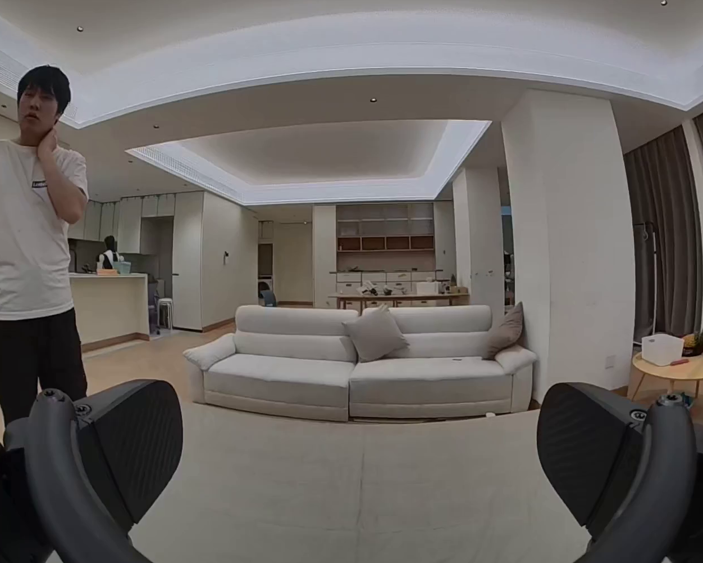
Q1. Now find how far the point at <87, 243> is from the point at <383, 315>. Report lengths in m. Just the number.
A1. 5.91

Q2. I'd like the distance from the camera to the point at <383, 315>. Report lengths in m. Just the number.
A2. 2.73

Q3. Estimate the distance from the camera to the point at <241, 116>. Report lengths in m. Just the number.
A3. 2.31

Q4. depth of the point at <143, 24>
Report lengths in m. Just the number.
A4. 1.35

